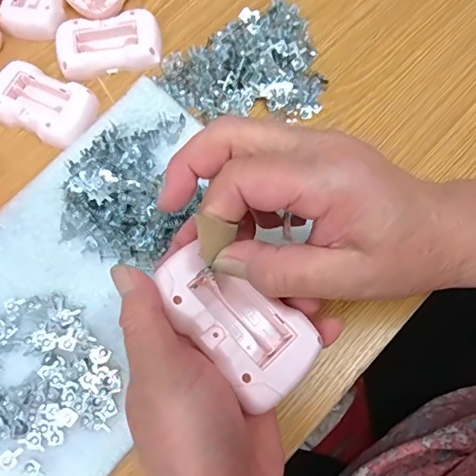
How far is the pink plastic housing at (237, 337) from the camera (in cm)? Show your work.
Endpoints: (178, 250), (294, 387)
Real span: about 8.7 cm
Span in pixels = sqrt((294 - 178)^2 + (387 - 250)^2) = 180 px
Focal length: about 440 px
Depth = focal length * real span / span in pixels = 440 * 8.7 / 180 = 21.3 cm
